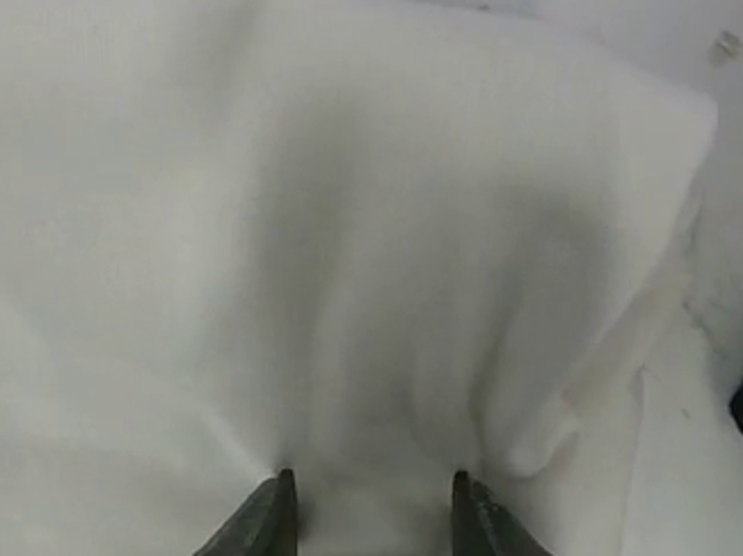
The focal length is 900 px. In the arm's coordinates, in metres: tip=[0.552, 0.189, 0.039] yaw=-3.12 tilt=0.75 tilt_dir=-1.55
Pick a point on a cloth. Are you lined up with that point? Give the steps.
Cloth: at (56, 243)
Spot straight below the gripper: (373, 487)
Offset right in the image ~ -0.053 m
Offset up in the image ~ 0.044 m
Image right, in the arm's axes = (cos(yaw), sin(yaw)) = (cos(-3.12), sin(-3.12)) = (-1.000, -0.022)
Image up, in the arm's axes = (-sin(yaw), cos(yaw)) = (0.022, -1.000)
Move = offset right * image right + offset up * image up = -0.053 * (-1.000, -0.022) + 0.044 * (0.022, -1.000) = (0.054, -0.043) m
Goal = tip + move = (0.552, 0.189) + (0.054, -0.043) = (0.606, 0.146) m
Length of the move = sqrt(0.054**2 + (-0.043)**2) = 0.069 m
Lined up (within 0.02 m)? 0.069 >= 0.02, so no
